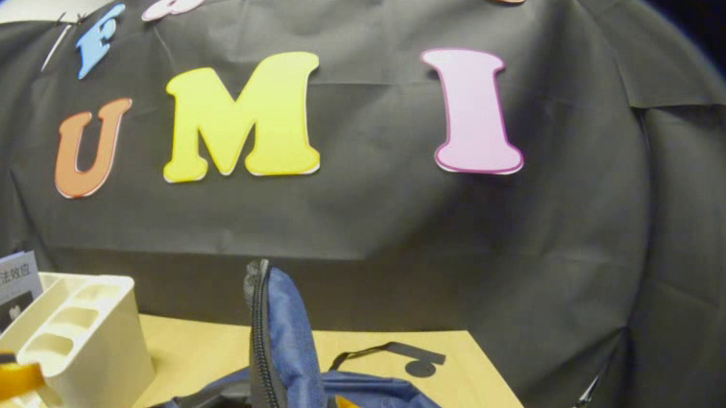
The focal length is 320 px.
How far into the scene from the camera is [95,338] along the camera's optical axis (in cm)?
23.4

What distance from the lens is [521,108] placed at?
1.719 ft

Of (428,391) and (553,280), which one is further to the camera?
(553,280)

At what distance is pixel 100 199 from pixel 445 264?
2.603 ft

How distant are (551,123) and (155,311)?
97.1cm

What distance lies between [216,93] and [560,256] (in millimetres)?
766

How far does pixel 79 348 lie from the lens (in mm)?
199

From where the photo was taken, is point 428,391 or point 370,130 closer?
point 428,391

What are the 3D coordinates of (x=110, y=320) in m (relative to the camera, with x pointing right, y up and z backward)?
(-0.315, -0.144, -0.276)

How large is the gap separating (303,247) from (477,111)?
16.86 inches

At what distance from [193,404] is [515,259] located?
1.920 feet

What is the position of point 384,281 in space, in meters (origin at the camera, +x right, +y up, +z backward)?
(0.042, -0.158, -0.564)

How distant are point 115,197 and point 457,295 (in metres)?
0.785

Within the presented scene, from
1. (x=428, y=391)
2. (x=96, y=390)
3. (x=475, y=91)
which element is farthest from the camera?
(x=475, y=91)

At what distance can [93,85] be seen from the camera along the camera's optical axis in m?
0.600

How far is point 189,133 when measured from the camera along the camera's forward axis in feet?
1.863

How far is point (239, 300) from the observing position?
57.1cm

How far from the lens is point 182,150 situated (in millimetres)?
569

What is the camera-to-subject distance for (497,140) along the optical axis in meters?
0.529

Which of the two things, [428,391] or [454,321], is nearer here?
[428,391]

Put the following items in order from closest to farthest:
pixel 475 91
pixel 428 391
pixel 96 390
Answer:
pixel 96 390 → pixel 428 391 → pixel 475 91

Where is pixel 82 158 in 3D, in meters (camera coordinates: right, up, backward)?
(-0.707, 0.206, -0.584)

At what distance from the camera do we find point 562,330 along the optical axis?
1.750 feet
